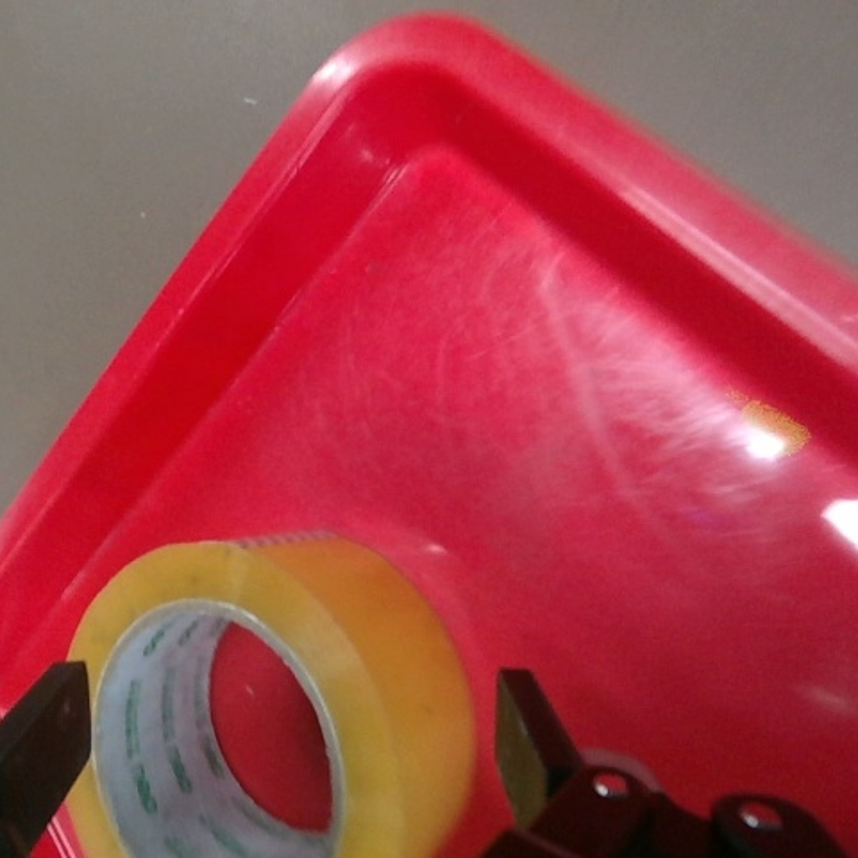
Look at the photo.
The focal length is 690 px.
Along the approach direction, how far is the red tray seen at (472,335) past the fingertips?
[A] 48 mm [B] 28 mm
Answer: [A]
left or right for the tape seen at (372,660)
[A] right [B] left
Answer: [A]
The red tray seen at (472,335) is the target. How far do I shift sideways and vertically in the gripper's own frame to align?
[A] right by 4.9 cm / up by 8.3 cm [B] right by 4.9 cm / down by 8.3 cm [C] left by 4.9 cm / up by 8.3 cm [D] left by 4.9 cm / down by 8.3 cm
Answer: [A]
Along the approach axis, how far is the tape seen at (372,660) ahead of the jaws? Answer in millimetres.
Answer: 7 mm.
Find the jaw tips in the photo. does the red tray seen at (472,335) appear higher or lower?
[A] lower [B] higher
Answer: [B]
